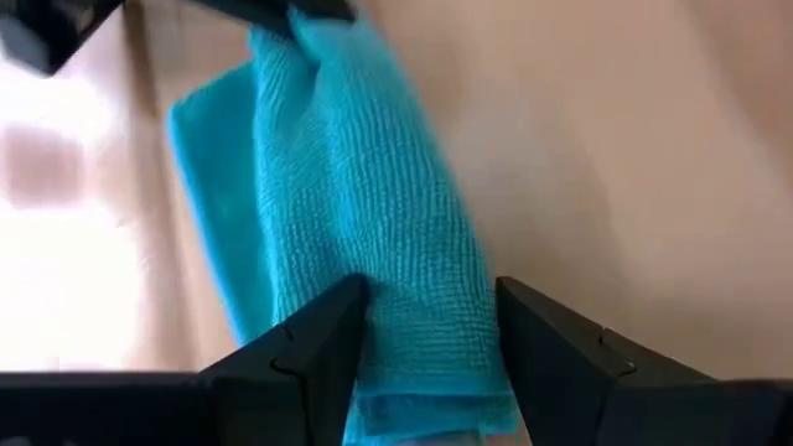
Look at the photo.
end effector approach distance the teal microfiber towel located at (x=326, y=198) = 13 mm
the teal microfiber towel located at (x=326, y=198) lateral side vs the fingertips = left
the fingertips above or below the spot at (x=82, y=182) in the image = below
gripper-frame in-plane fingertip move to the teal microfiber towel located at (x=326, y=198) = left 31 mm, up 24 mm
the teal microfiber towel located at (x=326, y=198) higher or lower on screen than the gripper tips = higher
